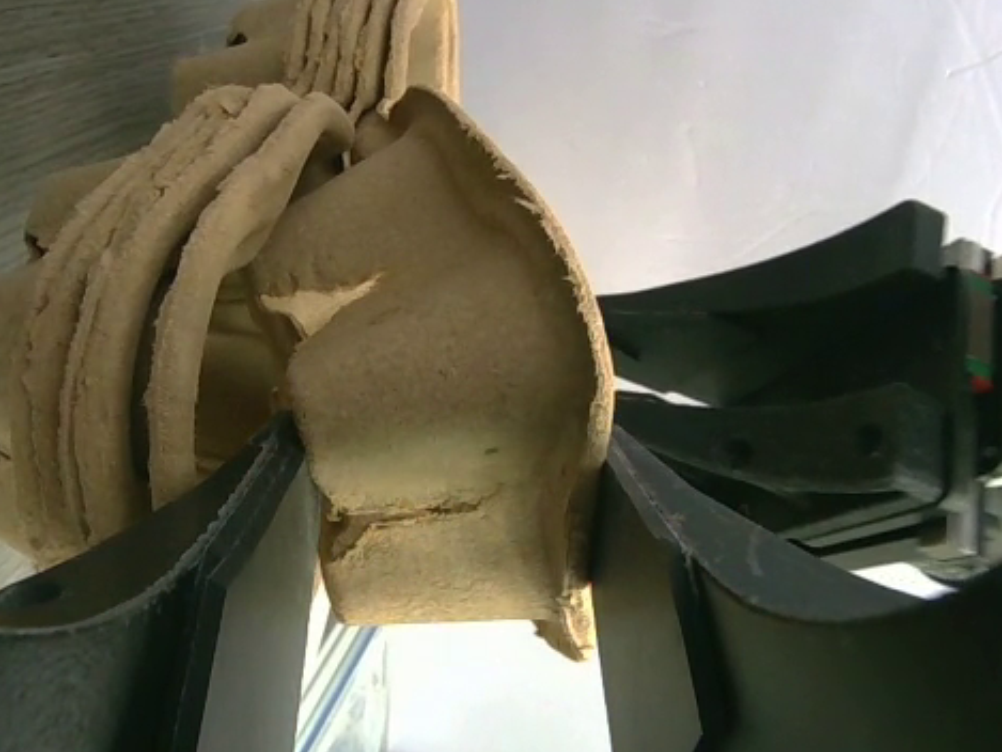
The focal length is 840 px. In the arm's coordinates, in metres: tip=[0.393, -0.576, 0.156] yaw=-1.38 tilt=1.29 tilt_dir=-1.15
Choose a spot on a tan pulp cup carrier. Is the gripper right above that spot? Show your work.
Tan pulp cup carrier: at (323, 248)
Where the gripper would land: (241, 388)
Error right in the image ~ 0.011 m
Error up in the image ~ 0.027 m
Image right, in the arm's axes = (cos(yaw), sin(yaw)) = (cos(-1.38), sin(-1.38)) = (0.190, -0.982)
Image up, in the arm's axes = (-sin(yaw), cos(yaw)) = (0.982, 0.190)
Move = error right * image right + error up * image up = 0.011 * (0.190, -0.982) + 0.027 * (0.982, 0.190) = (0.029, -0.006) m
Goal = tip + move = (0.393, -0.576) + (0.029, -0.006) = (0.422, -0.582) m
Length of the move = sqrt(0.029**2 + (-0.006)**2) = 0.030 m
Lined up (within 0.02 m)? 0.030 >= 0.02, so no
